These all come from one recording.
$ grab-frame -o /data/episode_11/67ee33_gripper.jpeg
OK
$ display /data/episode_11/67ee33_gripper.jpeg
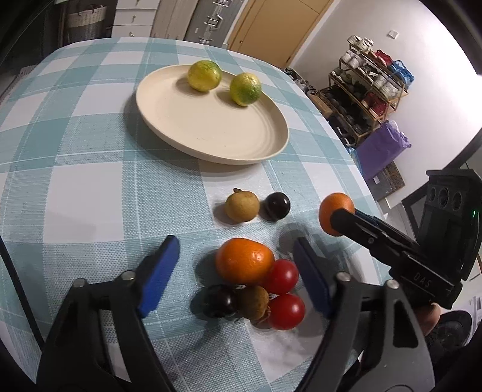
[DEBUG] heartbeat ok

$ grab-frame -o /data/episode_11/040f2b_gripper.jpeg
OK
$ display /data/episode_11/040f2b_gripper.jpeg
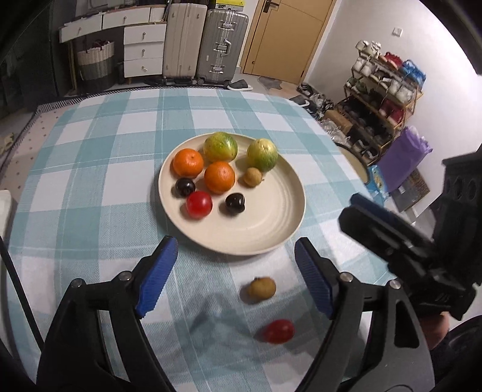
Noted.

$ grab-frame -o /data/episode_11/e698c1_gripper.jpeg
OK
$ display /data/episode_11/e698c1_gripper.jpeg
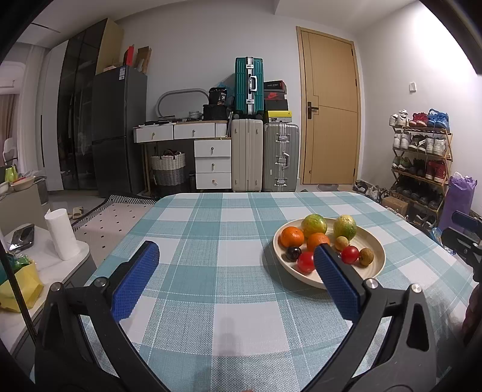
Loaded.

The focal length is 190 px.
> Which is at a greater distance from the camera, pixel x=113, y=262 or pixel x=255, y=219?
pixel x=255, y=219
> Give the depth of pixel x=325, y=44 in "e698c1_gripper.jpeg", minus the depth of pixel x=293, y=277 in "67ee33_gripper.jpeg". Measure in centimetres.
173.4
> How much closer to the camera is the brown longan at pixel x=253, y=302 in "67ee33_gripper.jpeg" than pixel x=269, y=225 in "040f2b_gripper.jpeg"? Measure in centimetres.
14.7
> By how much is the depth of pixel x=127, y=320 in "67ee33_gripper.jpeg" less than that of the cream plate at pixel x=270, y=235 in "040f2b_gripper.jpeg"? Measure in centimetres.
20.3
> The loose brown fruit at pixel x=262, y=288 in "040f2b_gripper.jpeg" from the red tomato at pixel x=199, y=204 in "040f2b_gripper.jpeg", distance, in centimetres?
12.5
